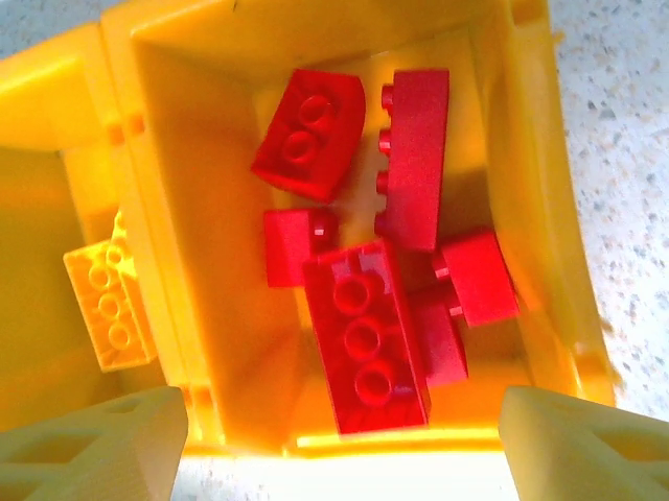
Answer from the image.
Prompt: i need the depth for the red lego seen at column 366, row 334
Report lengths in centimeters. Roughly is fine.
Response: About 14 cm.

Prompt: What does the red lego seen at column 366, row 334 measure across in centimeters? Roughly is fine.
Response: About 3 cm.

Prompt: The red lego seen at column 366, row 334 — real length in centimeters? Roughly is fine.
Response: About 6 cm.

